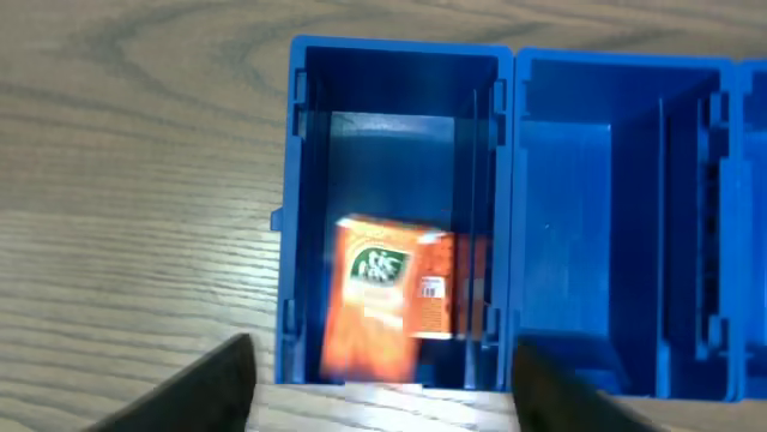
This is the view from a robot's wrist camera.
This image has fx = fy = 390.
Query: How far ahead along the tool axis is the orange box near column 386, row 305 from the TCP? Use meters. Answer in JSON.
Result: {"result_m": 0.093}
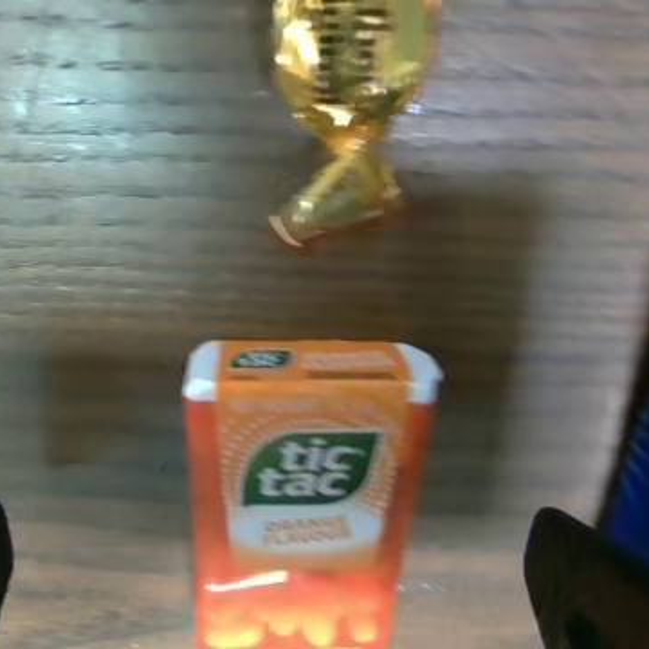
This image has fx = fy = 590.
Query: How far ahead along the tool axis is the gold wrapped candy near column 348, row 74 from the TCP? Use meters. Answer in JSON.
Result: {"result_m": 0.009}
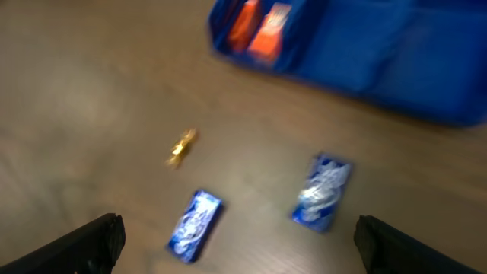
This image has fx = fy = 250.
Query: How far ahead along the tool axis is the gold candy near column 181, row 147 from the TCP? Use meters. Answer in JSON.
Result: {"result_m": 0.217}
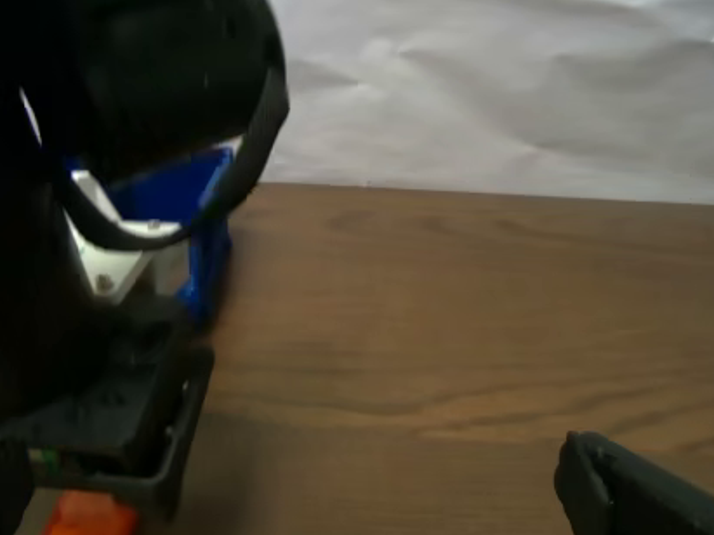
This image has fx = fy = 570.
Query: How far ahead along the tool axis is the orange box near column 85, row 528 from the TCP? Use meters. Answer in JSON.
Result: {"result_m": 0.087}
